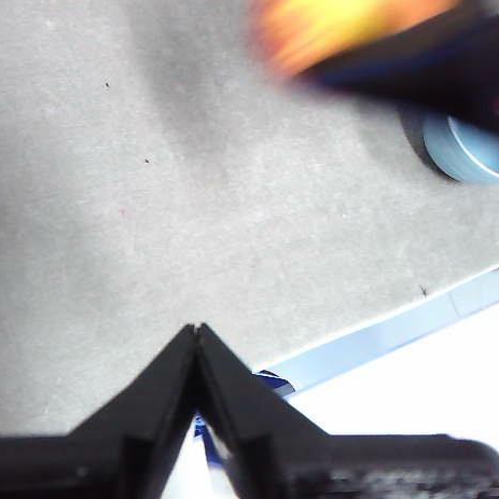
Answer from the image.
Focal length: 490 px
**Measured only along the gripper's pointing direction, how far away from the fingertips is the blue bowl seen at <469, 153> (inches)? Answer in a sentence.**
The gripper's remaining advance to be level with the blue bowl seen at <469, 153> is 13.2 inches.

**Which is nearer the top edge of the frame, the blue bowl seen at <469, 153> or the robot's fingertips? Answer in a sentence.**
The blue bowl seen at <469, 153> is closer to the top edge than the robot's fingertips.

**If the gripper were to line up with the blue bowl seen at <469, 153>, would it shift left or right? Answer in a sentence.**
To reach the blue bowl seen at <469, 153>, the hand has to go right.

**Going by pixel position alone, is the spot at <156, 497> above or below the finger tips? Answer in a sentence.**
The spot at <156, 497> appears below the finger tips in the image.

